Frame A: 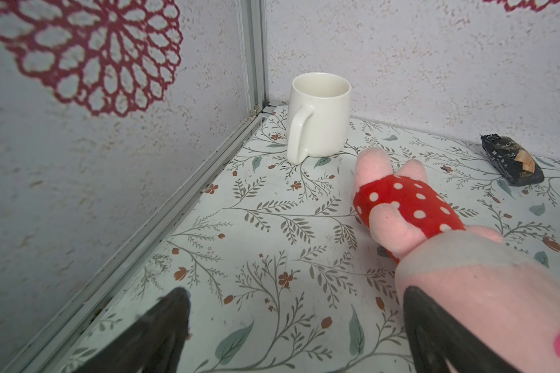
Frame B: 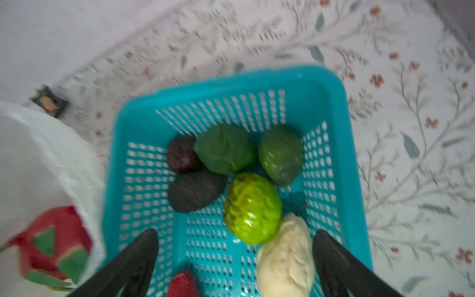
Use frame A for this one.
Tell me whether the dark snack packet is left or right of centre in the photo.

right

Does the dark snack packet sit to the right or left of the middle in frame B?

left

